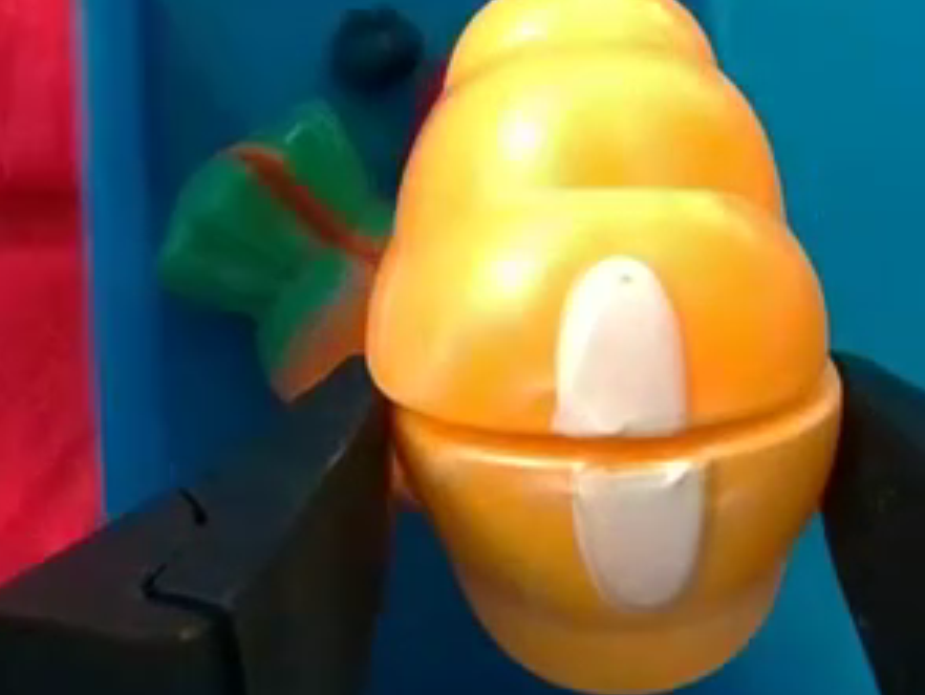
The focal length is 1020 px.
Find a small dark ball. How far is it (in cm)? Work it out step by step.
Position in the image: (379, 45)
Edges: (331, 50), (420, 50)
Apparent size = 420 − 331 = 89 px
Physical size ≈ 1.6 cm
Depth = focal length × physical size ÷ apparent size = 1020 × 1.6 ÷ 89 = 18.3 cm
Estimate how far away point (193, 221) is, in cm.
14.2
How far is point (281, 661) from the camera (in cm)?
7.0
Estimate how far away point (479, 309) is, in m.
0.084
